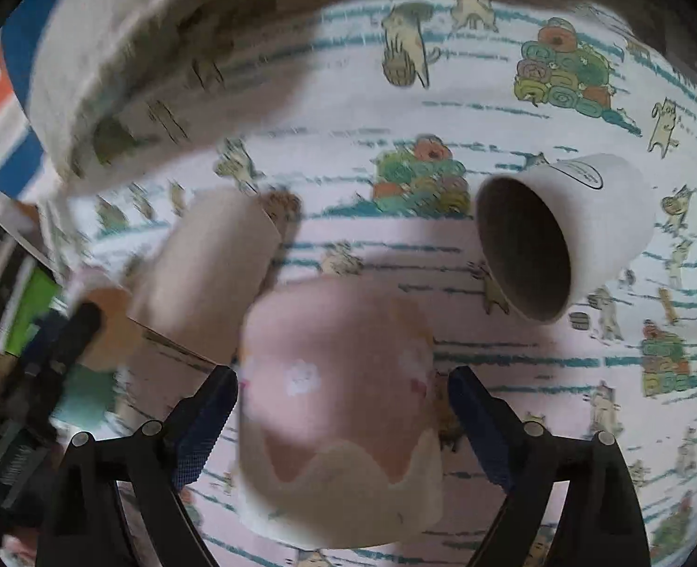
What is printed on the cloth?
Cartoon animals and teal lines
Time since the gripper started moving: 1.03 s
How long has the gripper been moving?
1.03 s
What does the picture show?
A black gripper is positioned around a pink and white cup, with other pale cup-like objects lying on a patterned cloth.
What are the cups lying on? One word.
Cloth
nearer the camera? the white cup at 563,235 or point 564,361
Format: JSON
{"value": "white cup at 563,235"}
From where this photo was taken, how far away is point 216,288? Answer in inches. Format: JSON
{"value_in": 5.8}
